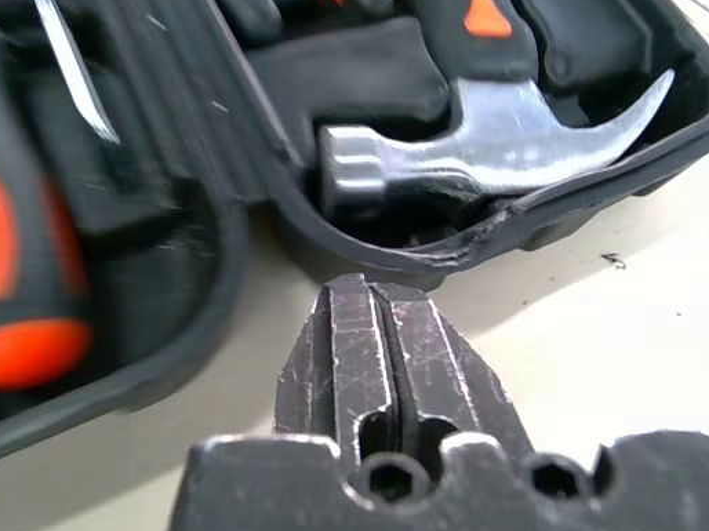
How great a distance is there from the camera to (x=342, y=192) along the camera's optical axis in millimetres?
131

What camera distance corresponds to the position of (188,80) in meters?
0.14

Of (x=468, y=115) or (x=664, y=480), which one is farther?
(x=468, y=115)

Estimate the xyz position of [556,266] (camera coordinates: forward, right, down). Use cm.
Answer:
(15.8, 5.8, 0.0)

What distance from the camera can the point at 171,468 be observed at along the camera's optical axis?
0.376 feet

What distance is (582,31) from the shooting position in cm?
17.2

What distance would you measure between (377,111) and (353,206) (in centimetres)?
3.1

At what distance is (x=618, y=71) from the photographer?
0.567 ft

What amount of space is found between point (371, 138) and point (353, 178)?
0.01 metres

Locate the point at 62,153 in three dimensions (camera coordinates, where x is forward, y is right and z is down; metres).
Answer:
(0.129, -0.071, -0.027)

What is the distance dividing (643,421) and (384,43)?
125 millimetres

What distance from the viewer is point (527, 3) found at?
174 millimetres

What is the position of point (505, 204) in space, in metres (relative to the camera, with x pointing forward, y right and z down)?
(0.140, 0.038, -0.015)

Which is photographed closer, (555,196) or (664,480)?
(664,480)

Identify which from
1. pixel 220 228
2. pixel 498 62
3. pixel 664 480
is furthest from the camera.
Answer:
pixel 498 62

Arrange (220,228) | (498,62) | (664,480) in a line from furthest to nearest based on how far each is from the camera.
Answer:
(498,62)
(220,228)
(664,480)

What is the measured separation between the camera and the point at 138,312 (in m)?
0.13

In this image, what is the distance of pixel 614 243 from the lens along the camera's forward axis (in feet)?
0.54

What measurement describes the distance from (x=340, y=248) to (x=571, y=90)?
98 millimetres

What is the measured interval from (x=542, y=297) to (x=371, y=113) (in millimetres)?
69

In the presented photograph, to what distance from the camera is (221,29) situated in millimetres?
138
